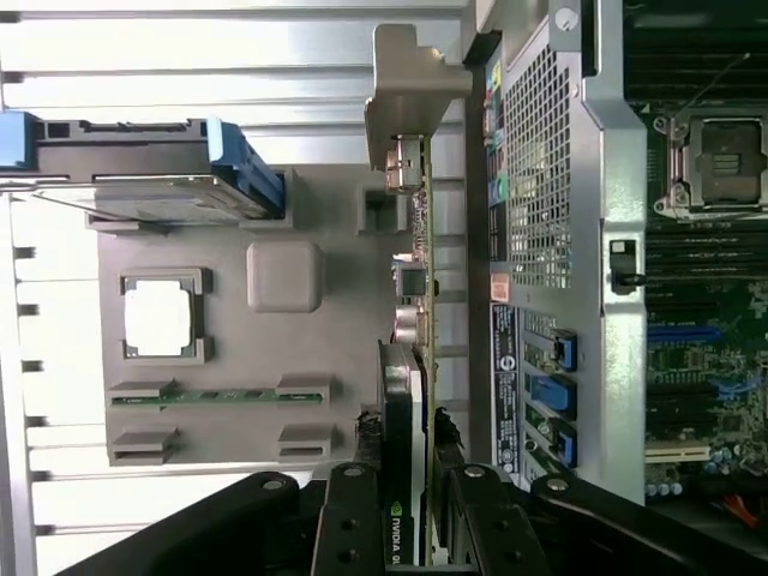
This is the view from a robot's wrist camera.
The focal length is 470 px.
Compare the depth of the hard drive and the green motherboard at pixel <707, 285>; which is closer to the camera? hard drive
